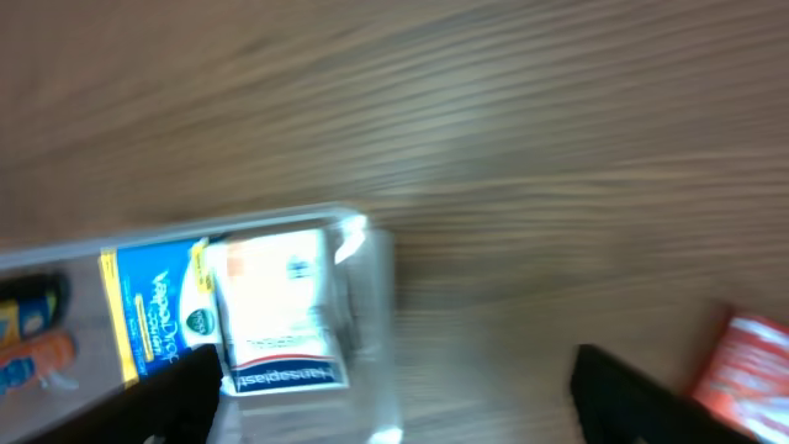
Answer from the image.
how much further does the gripper need to advance to be level with the container at column 338, row 415
Measure in cm. Reply in plain English. The gripper's remaining advance to be level with the container at column 338, row 415 is 14.8cm.
If the end effector should aim straight at the container at column 338, row 415, what in-plane move is needed in cm? Reply in plain English. To point right at the container at column 338, row 415, I need to shift 4.2cm to the left and 19.6cm down.
